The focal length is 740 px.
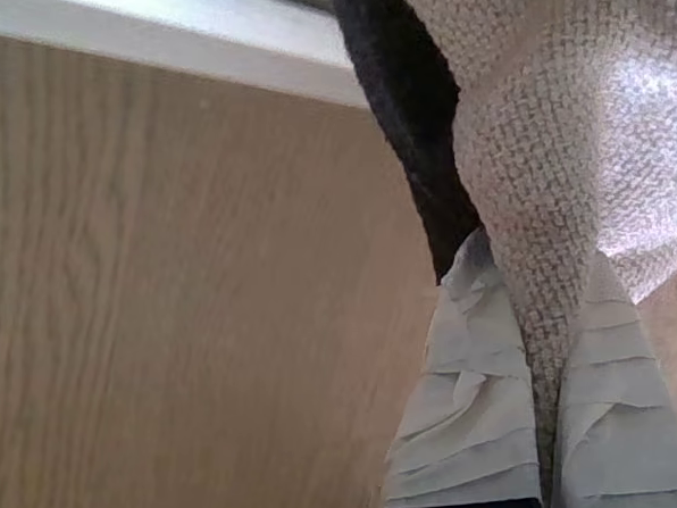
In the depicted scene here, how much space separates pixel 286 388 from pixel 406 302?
94 millimetres

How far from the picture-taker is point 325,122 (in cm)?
38.4

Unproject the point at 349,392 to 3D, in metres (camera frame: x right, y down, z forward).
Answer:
(0.008, 0.088, 0.472)

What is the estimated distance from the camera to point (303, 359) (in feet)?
1.428

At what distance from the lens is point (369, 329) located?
461 millimetres

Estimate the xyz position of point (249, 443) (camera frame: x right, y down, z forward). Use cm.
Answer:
(-4.9, 10.9, 43.3)

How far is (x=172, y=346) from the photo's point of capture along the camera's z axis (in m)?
0.377

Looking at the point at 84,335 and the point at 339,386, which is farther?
the point at 339,386

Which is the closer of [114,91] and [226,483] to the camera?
[114,91]

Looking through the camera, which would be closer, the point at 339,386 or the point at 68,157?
the point at 68,157

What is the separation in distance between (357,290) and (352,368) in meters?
0.055

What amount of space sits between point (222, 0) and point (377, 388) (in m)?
0.293

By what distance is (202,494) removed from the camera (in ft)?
1.393

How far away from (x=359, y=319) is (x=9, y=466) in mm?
197

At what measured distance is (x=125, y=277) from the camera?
1.145 feet

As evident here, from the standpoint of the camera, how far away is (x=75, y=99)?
1.014ft

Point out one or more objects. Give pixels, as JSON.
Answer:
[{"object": "woven fabric", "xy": [635, 39]}]

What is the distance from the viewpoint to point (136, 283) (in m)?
0.353
